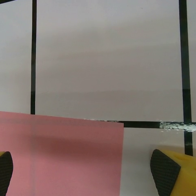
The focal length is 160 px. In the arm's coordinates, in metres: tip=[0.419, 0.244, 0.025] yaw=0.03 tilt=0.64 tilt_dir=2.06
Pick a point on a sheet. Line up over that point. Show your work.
Sheet: at (70, 147)
Where the gripper would land: (87, 153)
Error right in the picture ≈ -0.012 m
Error up in the picture ≈ 0.004 m
Picture right, in the arm's axes = (cos(yaw), sin(yaw)) = (cos(0.03), sin(0.03)) = (1.000, 0.030)
Picture up, in the arm's axes = (-sin(yaw), cos(yaw)) = (-0.030, 1.000)
Move = error right × picture right + error up × picture up = -0.012 × (1.000, 0.030) + 0.004 × (-0.030, 1.000) = (-0.012, 0.004) m
New position = tip + move = (0.419, 0.244) + (-0.012, 0.004) = (0.407, 0.248) m
Distance to move = √((-0.012)² + 0.004²) = 0.013 m
Lined up before the move (within 0.02 m)? 0.013 < 0.02, so yes
